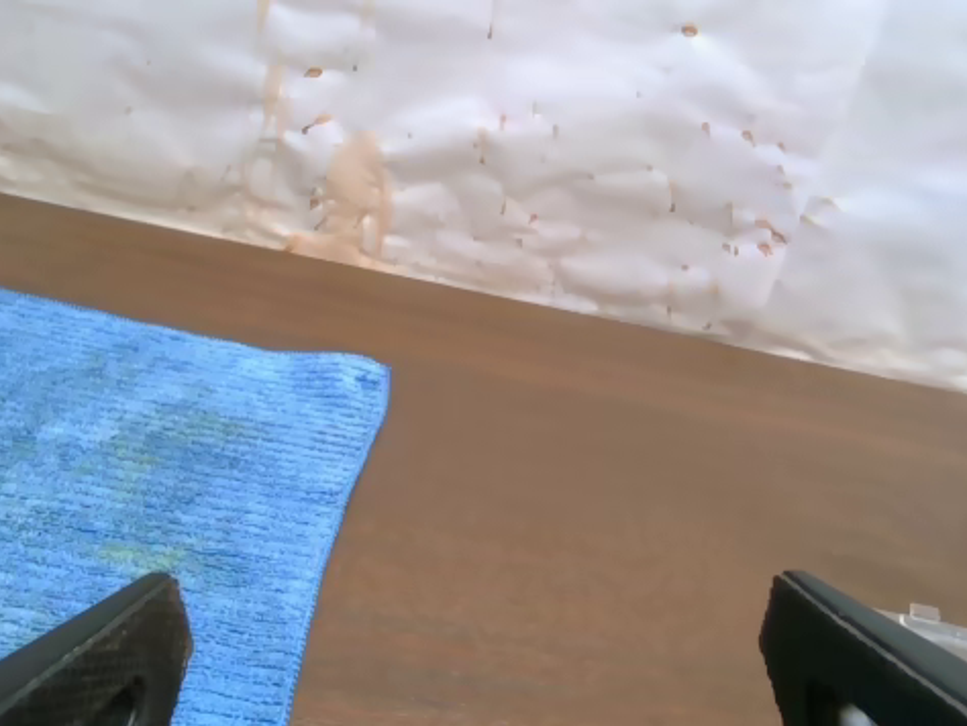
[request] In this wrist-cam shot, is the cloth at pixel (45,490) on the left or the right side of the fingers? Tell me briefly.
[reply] Looks like left.
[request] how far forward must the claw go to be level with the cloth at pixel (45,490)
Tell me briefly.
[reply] Something like 17.5 cm.
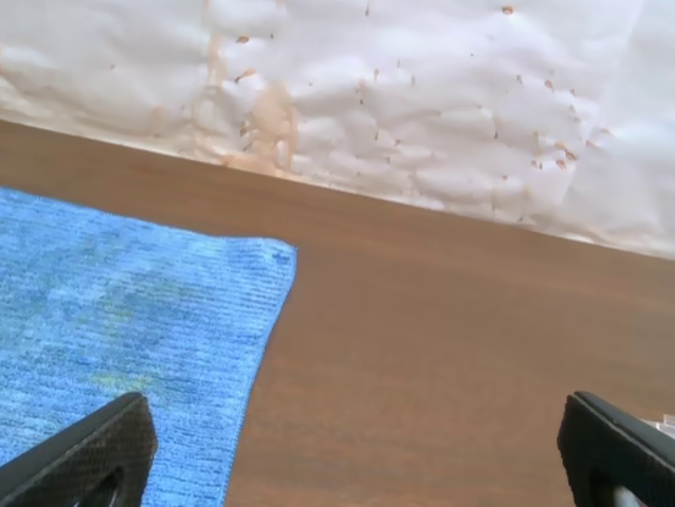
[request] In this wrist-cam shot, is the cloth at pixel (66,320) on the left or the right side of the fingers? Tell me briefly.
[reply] Looks like left.
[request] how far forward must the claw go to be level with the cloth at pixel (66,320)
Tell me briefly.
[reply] Something like 19.0 cm.
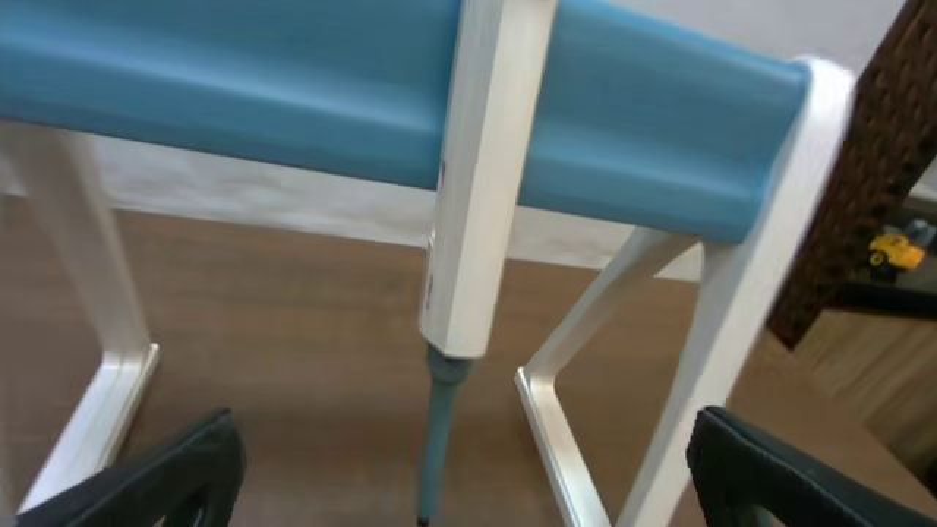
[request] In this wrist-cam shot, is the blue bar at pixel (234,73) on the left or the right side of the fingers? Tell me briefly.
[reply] Looks like left.
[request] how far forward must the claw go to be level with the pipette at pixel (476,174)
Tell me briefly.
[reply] Something like 5.5 cm.
